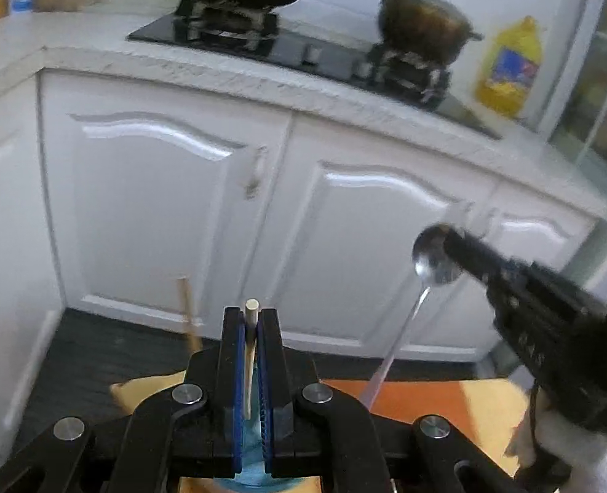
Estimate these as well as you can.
How much farther from the camera is the spot at pixel (545, 109) than the spot at pixel (2, 384)? (Unit: centimeters) No need to be exact.
56 centimeters
Find the depth of the spot at pixel (476, 69). (Unit: centimeters) No need to be exact.
109 centimeters
Which has more distance from the camera: the spot at pixel (162, 349) or the spot at pixel (285, 222)?
the spot at pixel (162, 349)
Please tell me the depth of the spot at pixel (377, 425) as seen from the camera. (Unit: centimeters) No need to be exact.
8 centimeters
